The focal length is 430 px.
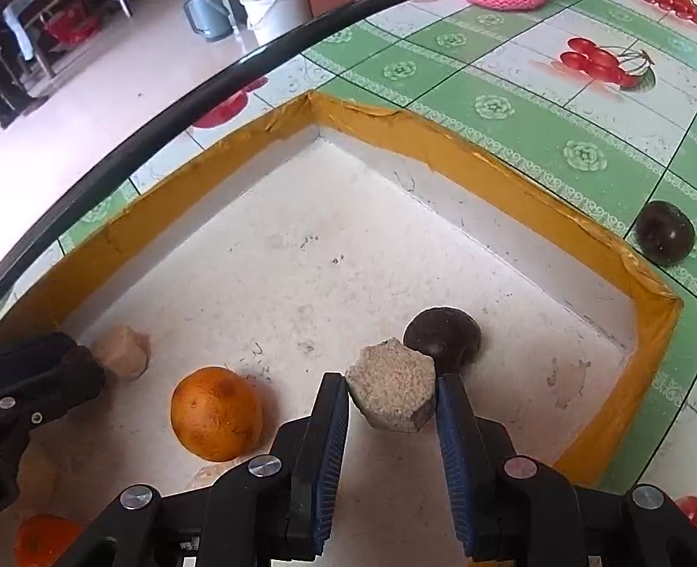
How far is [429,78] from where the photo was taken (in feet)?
0.762

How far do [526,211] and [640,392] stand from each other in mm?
69

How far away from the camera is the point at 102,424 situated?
0.157 m

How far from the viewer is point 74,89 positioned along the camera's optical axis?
2.137m

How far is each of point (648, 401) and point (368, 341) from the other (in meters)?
0.107

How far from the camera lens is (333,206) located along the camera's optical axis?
0.190m

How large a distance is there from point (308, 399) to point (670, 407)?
13.4 centimetres

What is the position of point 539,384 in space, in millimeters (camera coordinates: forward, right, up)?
(133, 65, -35)

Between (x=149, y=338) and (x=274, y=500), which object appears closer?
(x=274, y=500)

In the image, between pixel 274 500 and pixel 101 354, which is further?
pixel 101 354

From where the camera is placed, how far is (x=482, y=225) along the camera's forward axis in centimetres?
15.6

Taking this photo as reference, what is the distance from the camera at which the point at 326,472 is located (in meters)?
0.082

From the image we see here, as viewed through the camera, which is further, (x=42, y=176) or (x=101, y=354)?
(x=42, y=176)

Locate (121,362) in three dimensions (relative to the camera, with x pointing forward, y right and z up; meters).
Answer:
(0.157, -0.094, -0.033)

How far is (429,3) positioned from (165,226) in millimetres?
269

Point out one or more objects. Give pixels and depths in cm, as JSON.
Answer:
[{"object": "dark purple round fruit", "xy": [444, 337], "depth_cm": 13.1}, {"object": "shallow white tray", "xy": [654, 312], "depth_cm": 10.2}, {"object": "rough tan block", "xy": [392, 394], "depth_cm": 11.4}]

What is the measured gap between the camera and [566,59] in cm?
22.6

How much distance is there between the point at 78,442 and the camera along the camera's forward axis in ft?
0.507
